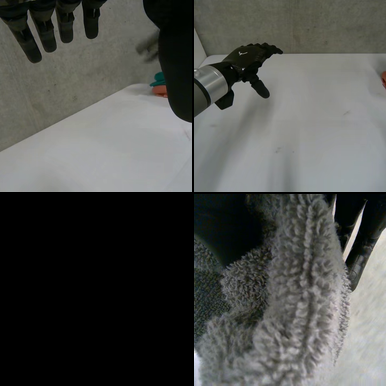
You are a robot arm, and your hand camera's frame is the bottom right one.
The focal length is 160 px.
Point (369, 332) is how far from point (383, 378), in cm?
roughly 14.6 cm

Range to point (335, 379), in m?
Around 0.477 m.

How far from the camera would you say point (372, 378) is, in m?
The depth is 0.464 m.

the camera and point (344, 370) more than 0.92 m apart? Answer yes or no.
No.

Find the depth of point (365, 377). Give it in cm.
The camera is 46.5 cm from point (365, 377).

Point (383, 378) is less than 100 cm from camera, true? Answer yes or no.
Yes.

